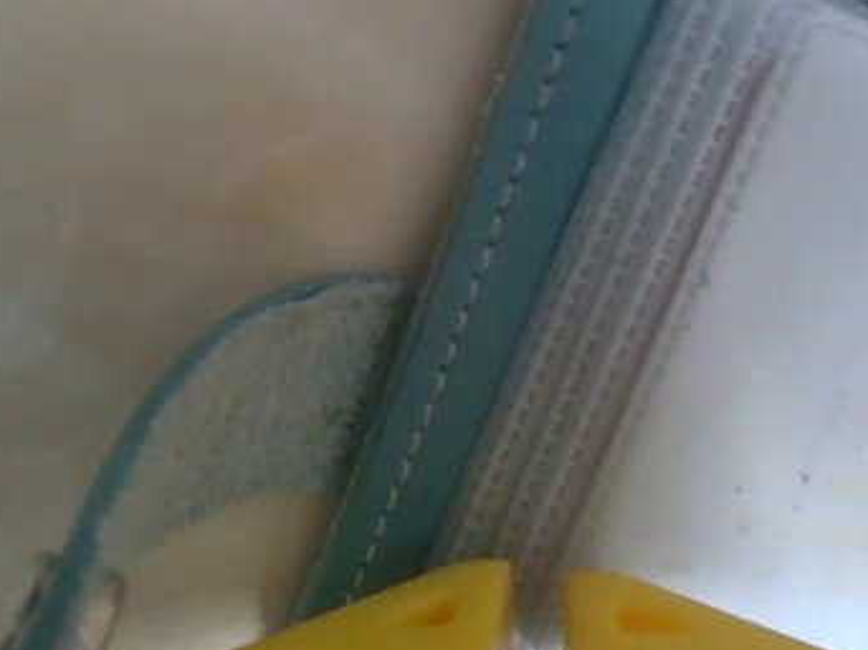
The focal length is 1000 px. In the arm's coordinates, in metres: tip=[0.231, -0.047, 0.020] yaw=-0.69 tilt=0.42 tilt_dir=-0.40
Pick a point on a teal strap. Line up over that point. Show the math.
Teal strap: pixel (196, 421)
Spot straight below the gripper: (539, 611)
Error right in the image ≈ -0.028 m
Error up in the image ≈ 0.023 m
Image right, in the arm's axes = (cos(yaw), sin(yaw)) = (cos(-0.69), sin(-0.69)) = (0.771, -0.637)
Image up, in the arm's axes = (-sin(yaw), cos(yaw)) = (0.637, 0.771)
Move = error right × image right + error up × image up = -0.028 × (0.771, -0.637) + 0.023 × (0.637, 0.771) = (-0.007, 0.036) m
Goal = tip + move = (0.231, -0.047) + (-0.007, 0.036) = (0.224, -0.011) m
Length of the move = √((-0.007)² + 0.036²) = 0.037 m
Lined up to begin with (within 0.02 m)? 0.037 ≥ 0.02, so no
